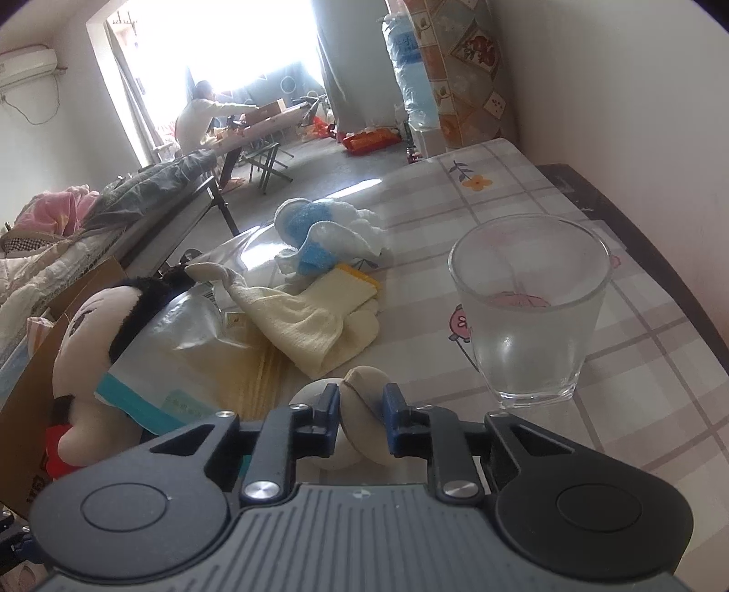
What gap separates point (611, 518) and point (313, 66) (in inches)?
155.55

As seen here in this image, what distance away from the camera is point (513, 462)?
2.51 inches

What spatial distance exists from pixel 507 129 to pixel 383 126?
1782 millimetres

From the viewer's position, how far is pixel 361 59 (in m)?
1.94

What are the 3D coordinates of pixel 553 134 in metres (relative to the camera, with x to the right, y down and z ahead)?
(0.392, -0.362, 0.552)

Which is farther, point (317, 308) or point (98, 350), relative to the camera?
point (317, 308)

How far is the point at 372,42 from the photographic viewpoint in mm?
1839

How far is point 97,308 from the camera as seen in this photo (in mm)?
181

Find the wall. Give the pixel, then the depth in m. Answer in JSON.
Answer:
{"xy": [614, 90], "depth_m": 0.306}

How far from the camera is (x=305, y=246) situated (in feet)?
0.90

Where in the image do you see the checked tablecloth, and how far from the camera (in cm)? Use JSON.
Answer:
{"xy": [638, 387], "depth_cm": 13.6}

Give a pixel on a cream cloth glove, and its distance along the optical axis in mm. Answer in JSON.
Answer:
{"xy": [319, 318], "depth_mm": 229}

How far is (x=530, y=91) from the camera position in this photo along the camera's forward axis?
0.57 meters

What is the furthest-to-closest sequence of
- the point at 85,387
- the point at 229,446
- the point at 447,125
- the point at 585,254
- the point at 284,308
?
the point at 447,125 → the point at 284,308 → the point at 85,387 → the point at 585,254 → the point at 229,446

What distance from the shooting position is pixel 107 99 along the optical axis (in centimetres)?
195.2

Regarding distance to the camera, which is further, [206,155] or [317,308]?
[206,155]

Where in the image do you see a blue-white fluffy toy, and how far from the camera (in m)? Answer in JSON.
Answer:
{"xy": [319, 232], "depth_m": 0.276}

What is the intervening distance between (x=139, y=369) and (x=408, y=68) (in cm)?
105.7

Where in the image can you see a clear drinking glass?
(530,310)

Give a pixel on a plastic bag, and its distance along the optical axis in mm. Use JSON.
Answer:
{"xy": [182, 354], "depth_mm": 184}

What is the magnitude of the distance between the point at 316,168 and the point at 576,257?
2.36 meters

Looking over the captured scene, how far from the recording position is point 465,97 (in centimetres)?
65.0

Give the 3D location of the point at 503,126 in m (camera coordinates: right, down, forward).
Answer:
(0.337, -0.443, 0.683)
